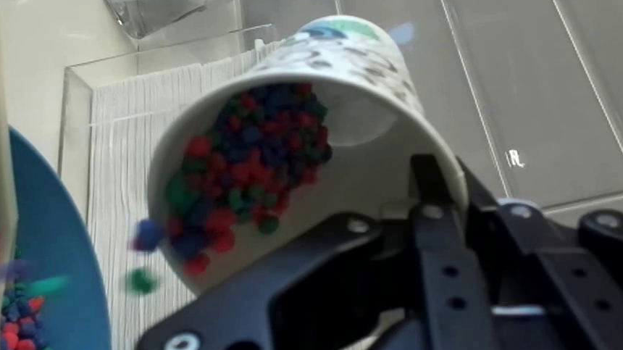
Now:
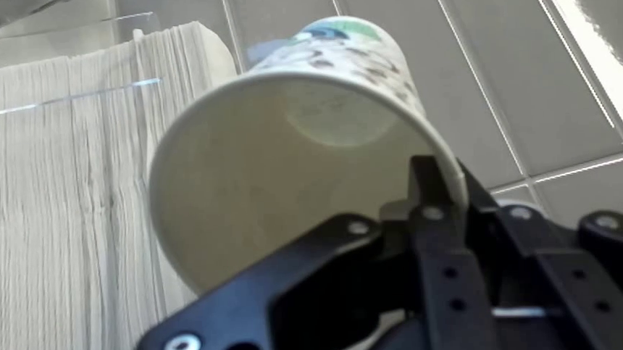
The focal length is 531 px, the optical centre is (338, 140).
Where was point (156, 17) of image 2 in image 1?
[274, 28]
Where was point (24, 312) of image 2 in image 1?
[162, 284]
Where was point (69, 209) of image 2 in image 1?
hidden
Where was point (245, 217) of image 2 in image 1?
hidden
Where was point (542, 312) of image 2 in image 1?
on the gripper
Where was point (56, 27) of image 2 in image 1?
[191, 34]
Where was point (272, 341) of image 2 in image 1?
on the gripper
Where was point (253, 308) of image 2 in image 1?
on the gripper
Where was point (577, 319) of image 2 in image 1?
on the gripper
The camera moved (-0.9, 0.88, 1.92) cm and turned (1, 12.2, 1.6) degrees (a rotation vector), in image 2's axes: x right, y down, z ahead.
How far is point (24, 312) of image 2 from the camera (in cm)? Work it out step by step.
Same point in image 1: (162, 284)
Lens distortion: small
With the camera's turn undone = (162, 284) rotated by (-1, -12.2, -1.6) degrees = (28, 316)
Disparity in x = 28 - 24 = 4 px, too small to triangulate
Depth ≈ 27.9 cm
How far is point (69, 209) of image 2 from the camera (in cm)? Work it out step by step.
Same point in image 1: hidden, so can't triangulate
Depth ≈ 30.5 cm
